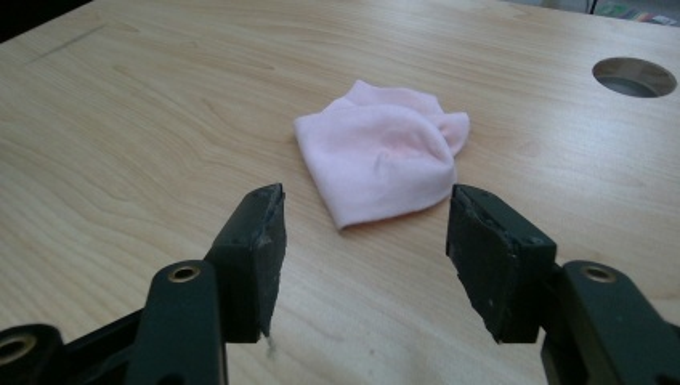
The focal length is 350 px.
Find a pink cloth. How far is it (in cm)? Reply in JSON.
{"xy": [380, 141], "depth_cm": 20.2}
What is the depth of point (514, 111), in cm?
23.3
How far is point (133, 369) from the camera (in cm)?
4.7
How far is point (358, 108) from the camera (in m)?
0.21
